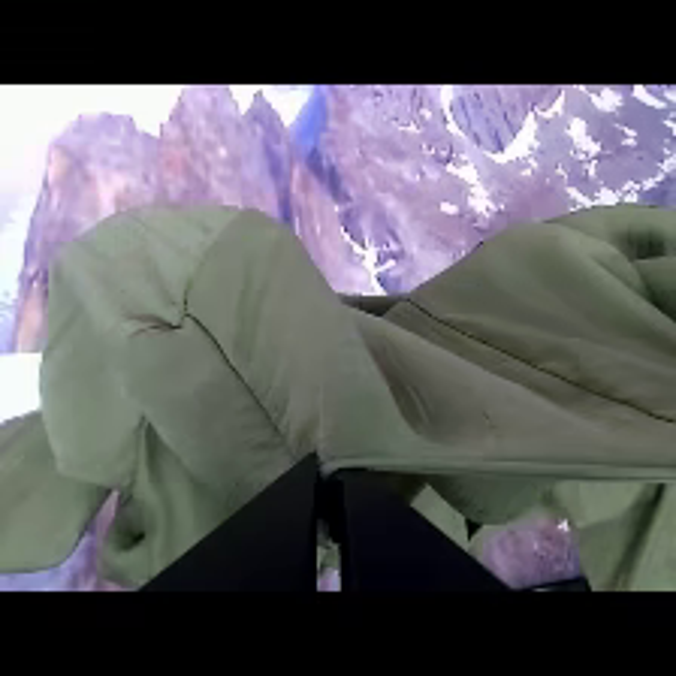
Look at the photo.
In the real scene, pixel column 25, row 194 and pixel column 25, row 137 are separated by 3.0 cm, point to point.
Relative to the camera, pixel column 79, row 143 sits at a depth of 38.5 cm.
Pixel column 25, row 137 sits 38.0 cm from the camera.
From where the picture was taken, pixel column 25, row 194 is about 38.2 cm away.
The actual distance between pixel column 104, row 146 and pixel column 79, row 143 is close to 1.2 cm.
